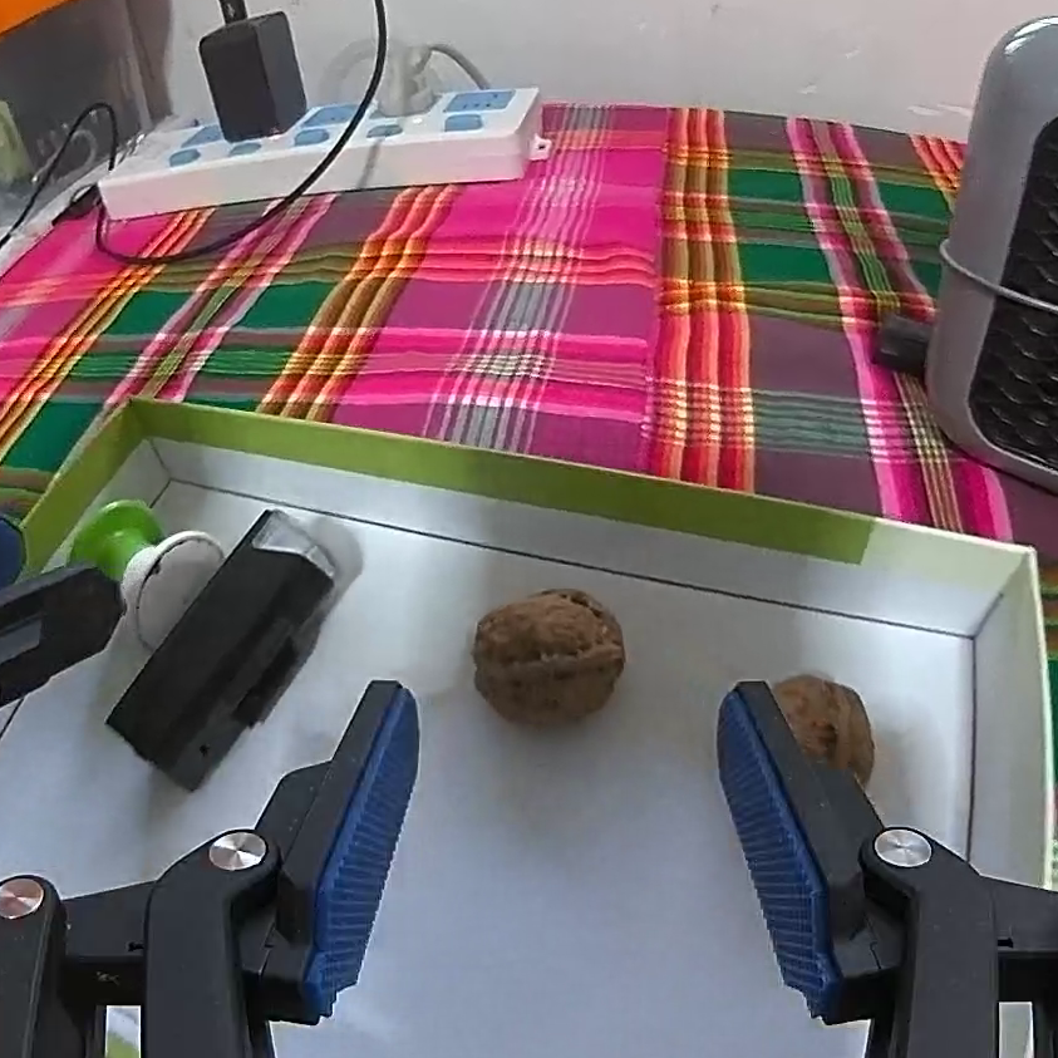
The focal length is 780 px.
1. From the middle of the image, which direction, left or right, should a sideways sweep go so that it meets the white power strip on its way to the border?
Left.
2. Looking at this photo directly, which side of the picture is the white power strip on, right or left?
Left.
